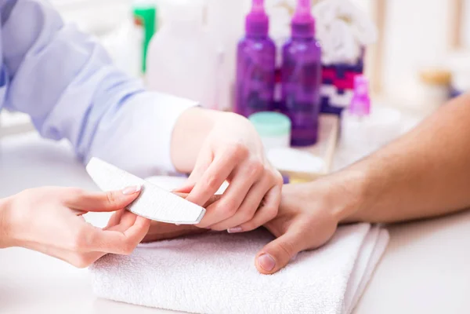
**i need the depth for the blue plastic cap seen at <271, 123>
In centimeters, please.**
Its depth is about 144.4 cm.

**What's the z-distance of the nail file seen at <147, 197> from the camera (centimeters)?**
Its depth is about 108.2 cm.

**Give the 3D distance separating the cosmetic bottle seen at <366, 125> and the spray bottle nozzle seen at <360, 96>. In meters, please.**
About 0.050 m, straight-line.

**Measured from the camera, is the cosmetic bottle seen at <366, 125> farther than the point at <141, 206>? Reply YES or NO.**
YES

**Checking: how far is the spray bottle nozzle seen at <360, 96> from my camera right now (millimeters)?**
It's about 1485 mm away.

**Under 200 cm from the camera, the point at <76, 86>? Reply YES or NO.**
YES

